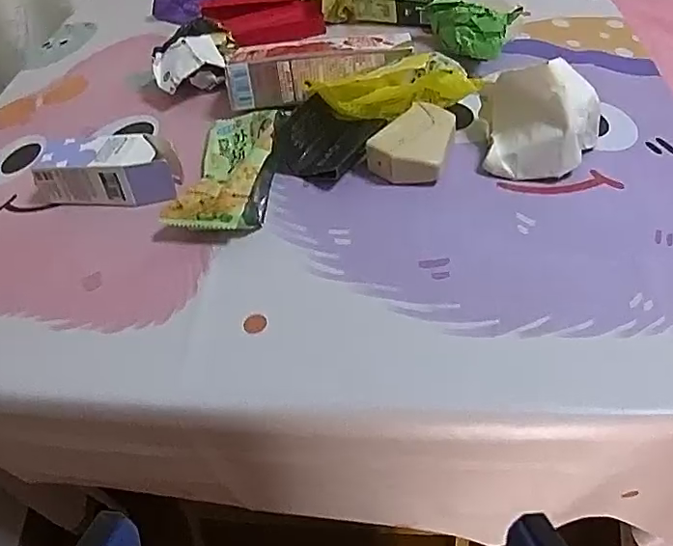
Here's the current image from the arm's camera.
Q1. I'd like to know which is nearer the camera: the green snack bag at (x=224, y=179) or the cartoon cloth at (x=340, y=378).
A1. the cartoon cloth

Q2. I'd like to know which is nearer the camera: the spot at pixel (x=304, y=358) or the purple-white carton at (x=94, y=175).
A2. the spot at pixel (x=304, y=358)

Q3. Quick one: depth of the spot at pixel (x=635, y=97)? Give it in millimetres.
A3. 430 millimetres

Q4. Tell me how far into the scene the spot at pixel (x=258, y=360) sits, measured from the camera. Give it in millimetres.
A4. 302 millimetres

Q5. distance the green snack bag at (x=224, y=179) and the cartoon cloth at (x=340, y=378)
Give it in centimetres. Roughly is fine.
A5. 16 centimetres

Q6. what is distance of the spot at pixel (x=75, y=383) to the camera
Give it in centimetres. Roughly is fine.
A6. 31 centimetres

